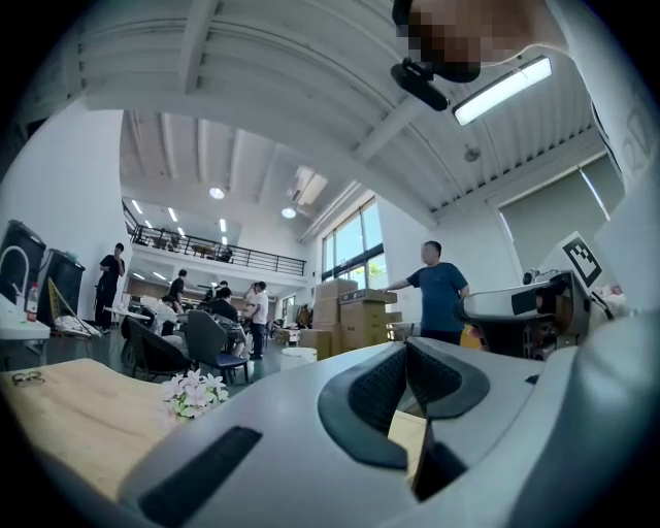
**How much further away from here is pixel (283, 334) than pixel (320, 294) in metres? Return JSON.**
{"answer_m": 1.58}

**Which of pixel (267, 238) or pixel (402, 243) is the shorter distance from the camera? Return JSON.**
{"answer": "pixel (402, 243)"}

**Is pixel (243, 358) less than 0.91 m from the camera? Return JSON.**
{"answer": false}

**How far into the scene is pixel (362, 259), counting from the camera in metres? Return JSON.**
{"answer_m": 4.40}

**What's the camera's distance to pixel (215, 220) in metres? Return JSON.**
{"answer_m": 5.52}

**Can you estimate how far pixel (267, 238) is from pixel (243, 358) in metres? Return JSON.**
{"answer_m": 5.55}

